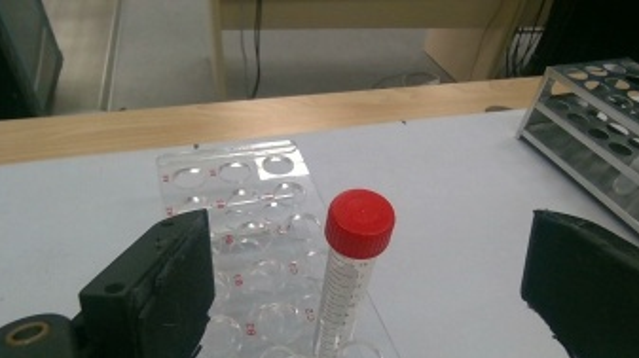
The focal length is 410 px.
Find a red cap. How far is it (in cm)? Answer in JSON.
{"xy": [361, 220], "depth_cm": 12.4}
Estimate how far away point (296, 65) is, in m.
2.000
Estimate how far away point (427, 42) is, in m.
2.231
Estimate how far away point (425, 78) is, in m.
2.032
